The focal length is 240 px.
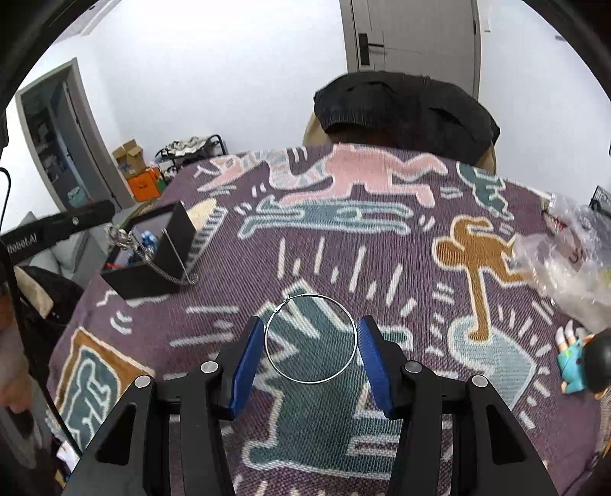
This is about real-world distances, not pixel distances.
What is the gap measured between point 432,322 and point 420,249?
9.4 cm

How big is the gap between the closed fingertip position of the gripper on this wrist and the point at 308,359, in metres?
0.07

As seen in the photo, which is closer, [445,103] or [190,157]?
[445,103]

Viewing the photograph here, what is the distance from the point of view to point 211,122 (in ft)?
4.96

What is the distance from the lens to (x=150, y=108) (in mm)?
1387

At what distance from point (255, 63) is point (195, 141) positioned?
0.76 meters

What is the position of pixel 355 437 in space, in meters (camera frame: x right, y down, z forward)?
(0.035, 0.132, 0.139)

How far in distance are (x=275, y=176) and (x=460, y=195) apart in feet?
1.05

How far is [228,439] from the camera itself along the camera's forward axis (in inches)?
5.65

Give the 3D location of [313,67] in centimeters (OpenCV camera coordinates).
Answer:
(2.9, -125.2, 112.7)

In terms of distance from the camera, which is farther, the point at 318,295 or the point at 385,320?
the point at 318,295

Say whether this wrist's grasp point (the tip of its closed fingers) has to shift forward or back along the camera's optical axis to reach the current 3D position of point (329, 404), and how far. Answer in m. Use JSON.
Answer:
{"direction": "forward", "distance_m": 0.031}

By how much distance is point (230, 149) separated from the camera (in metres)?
1.70

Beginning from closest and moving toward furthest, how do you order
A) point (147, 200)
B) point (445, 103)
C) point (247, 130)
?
point (445, 103)
point (247, 130)
point (147, 200)

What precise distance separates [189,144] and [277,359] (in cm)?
186.5

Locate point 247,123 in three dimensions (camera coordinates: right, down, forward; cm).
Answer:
(-46.4, -104.7, 151.0)

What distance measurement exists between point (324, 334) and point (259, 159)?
0.36m

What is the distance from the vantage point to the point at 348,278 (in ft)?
0.78

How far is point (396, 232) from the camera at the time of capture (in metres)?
0.27

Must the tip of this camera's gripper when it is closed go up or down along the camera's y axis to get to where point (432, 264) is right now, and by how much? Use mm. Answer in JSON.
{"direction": "up", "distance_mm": 34}

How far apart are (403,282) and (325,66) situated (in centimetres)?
154.2

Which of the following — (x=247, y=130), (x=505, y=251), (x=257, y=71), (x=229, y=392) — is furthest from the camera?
(x=247, y=130)

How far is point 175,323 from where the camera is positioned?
224mm

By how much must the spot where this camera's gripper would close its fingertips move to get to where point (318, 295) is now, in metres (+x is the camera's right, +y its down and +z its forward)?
(0.008, -0.004, 0.100)

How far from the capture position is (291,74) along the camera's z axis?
3.879ft

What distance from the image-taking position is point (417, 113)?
0.44 metres

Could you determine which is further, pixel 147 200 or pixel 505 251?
pixel 147 200
